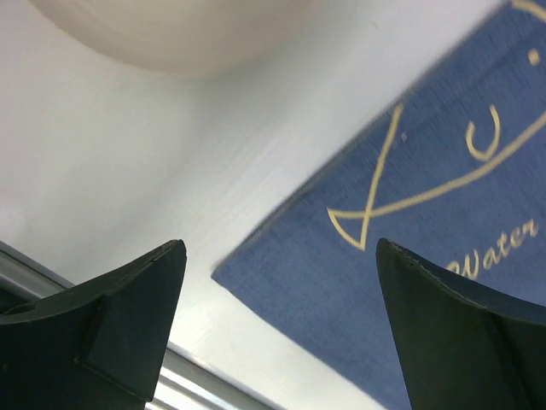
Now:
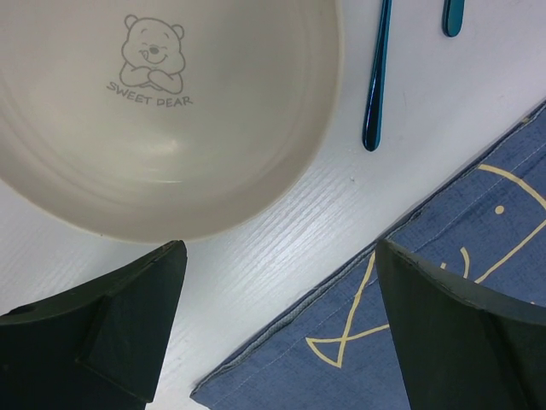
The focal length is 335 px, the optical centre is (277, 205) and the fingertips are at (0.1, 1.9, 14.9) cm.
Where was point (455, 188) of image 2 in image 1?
[485, 29]
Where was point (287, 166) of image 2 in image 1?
out of view
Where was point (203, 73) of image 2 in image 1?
out of view
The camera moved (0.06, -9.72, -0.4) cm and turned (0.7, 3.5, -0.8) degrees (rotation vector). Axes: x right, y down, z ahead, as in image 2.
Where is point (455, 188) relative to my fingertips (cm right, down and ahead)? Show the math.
In image 1: (485, 29)
Lens distortion: small
Without the rotation = (485, 29) rotated by (-0.7, -3.5, 0.8) degrees = (459, 43)
Disparity in y = 43 - 188 = -145 px
Pixels from centre = 43 - 205 = -162 px
Depth = (focal length · move down - pixels from centre · move ahead) / disparity = (335 · (-9.72) - (-162) · (-0.4)) / (-145) = (-3256.2 - 64.8) / (-145) = -3321 / (-145) = 22.9 cm
Right of the camera ≈ 12.4 cm
Down from the camera ≈ -1.2 cm
From the fingertips = (right, down, depth) - fingertips = (12.4, -1.2, 22.9) - (0.1, 1.9, 14.9) = (12.3, -3.1, 8.0) cm
Between the fingers? no
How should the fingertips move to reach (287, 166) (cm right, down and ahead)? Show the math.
In image 1: out of view, so can't triangulate
Estimated depth ≈ 20.1 cm
Right of the camera = (x - centre x) · depth / focal length = (287 - 277) · 20.1 / 335 = 0.6 cm
Down from the camera = (y - centre y) · depth / focal length = (166 - 205) · 20.1 / 335 = -2.3 cm
From the fingertips = (right, down, depth) - fingertips = (0.6, -2.3, 20.1) - (0.1, 1.9, 14.9) = (0.5, -4.2, 5.2) cm
Between the fingers? no
